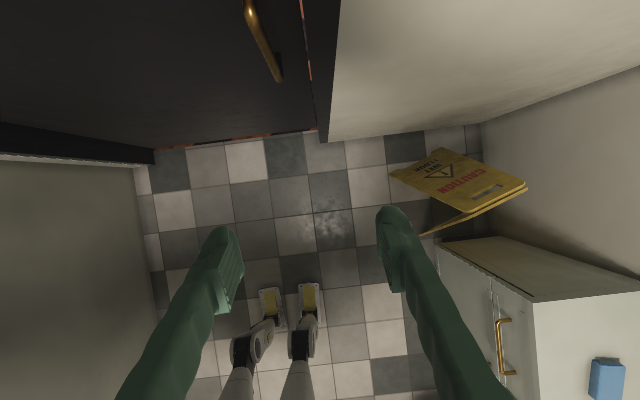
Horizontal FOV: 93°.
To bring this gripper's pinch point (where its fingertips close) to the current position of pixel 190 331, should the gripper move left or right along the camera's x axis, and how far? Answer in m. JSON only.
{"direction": "left", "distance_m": 0.040}

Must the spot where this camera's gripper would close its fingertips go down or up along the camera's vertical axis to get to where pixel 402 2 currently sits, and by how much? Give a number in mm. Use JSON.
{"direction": "up", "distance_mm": 239}

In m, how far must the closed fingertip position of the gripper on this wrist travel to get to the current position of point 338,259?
1.427

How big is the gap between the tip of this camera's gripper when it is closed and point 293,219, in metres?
1.392

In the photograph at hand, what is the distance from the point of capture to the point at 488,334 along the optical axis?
1.034 metres

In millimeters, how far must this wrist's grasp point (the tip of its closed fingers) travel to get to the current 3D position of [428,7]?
328

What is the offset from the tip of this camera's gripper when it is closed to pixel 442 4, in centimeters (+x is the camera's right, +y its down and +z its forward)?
(14.6, -24.7, 17.2)

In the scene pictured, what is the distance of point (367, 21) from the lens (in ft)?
1.195

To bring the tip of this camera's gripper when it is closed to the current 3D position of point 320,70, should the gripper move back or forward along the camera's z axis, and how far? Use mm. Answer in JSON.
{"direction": "forward", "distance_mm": 333}

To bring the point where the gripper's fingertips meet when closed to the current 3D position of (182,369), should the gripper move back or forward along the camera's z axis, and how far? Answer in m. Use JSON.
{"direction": "back", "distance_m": 0.073}

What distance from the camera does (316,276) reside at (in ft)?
5.177

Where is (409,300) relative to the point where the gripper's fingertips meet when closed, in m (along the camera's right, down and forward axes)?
(0.043, 0.016, -0.051)

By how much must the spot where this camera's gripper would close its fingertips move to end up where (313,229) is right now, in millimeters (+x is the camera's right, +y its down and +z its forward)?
(-26, 126, 1387)

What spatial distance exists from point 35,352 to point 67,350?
12.1 cm

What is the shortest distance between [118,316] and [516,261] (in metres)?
1.611

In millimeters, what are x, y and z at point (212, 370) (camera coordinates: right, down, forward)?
(-570, 904, 1620)

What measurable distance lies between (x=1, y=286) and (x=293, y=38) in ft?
3.525

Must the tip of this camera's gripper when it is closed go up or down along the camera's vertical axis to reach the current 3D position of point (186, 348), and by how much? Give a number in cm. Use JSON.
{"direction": "down", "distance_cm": 2.6}

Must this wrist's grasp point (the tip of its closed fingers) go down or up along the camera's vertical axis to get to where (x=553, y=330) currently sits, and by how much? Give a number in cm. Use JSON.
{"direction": "down", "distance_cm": 30.1}

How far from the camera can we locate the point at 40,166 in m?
1.048
